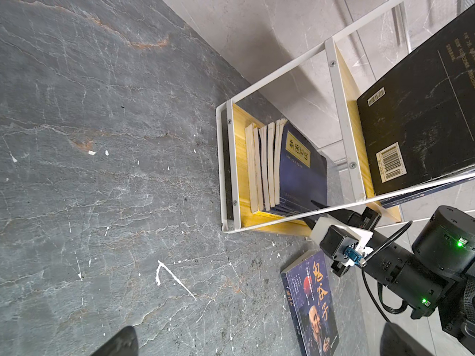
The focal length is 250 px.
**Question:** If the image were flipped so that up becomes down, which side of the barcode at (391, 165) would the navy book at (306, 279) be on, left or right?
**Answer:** left

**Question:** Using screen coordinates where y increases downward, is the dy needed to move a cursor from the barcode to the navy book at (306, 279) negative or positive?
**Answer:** positive

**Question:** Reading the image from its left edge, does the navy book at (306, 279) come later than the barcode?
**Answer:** no

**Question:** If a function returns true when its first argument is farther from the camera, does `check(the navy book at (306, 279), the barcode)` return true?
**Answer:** yes

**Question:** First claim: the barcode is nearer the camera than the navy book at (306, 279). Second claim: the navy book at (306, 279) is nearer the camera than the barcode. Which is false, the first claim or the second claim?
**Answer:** the second claim

